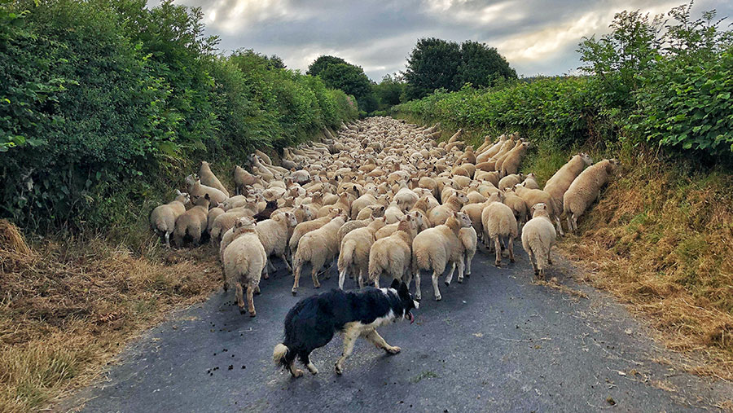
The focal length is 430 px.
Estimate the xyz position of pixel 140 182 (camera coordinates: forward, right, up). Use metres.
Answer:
(9.55, -5.05, 0.55)

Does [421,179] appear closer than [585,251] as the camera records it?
No

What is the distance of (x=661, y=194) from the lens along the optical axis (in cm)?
777

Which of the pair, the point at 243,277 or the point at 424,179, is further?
the point at 424,179

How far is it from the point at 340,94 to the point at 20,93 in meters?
49.2

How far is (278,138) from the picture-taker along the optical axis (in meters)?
20.4

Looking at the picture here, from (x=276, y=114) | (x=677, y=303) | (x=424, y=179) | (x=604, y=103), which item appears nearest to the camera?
(x=677, y=303)

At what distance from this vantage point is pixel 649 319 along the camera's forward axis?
5605mm

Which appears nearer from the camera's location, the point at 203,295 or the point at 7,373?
the point at 7,373

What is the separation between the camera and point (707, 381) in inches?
168

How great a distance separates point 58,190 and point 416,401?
674cm

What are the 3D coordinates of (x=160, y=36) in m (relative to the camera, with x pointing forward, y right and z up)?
(11.54, -5.55, 4.60)

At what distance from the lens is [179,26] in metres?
12.3

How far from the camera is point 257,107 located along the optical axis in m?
18.2

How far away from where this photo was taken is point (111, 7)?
9461mm

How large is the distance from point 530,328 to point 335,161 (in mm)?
15119

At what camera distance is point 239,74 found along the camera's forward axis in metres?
16.3

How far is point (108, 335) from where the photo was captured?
568cm

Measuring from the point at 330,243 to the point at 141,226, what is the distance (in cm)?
391

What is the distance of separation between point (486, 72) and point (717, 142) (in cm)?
6946

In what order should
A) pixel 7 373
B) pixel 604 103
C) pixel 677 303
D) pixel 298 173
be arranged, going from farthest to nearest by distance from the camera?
pixel 298 173 > pixel 604 103 > pixel 677 303 > pixel 7 373

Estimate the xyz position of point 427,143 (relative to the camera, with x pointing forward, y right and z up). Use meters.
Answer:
(24.62, 3.50, 3.61)

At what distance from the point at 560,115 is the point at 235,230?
911cm
